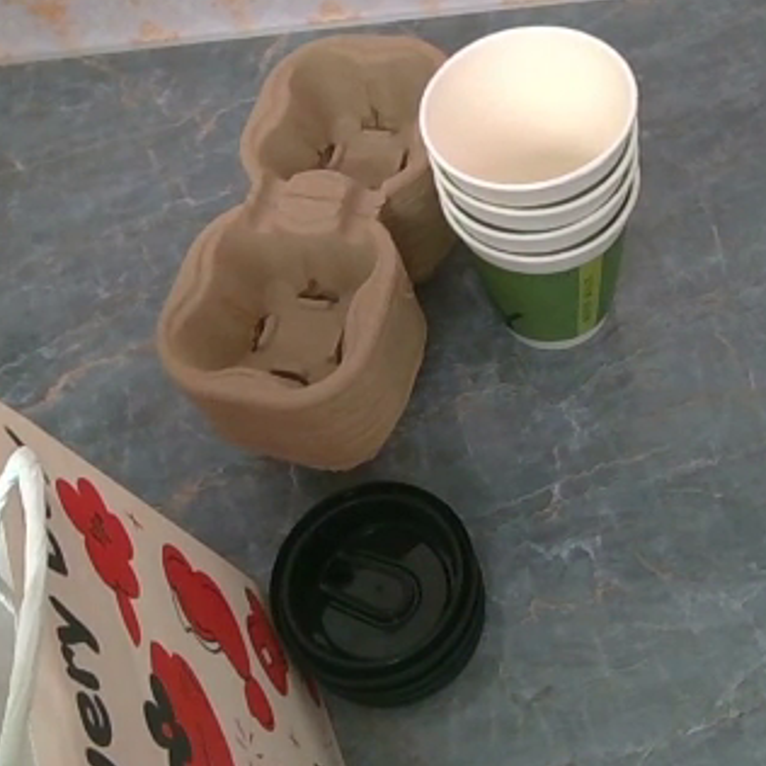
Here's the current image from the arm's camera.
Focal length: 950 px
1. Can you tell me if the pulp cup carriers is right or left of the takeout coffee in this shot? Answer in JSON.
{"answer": "left"}
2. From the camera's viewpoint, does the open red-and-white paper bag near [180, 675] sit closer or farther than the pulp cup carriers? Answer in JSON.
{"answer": "closer"}
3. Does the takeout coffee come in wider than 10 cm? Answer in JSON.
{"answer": false}
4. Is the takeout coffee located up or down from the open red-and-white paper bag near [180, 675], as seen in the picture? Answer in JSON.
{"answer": "up"}
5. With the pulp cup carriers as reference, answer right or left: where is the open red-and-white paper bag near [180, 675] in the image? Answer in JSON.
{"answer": "left"}
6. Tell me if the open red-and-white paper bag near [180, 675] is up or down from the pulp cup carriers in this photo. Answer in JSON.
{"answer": "down"}
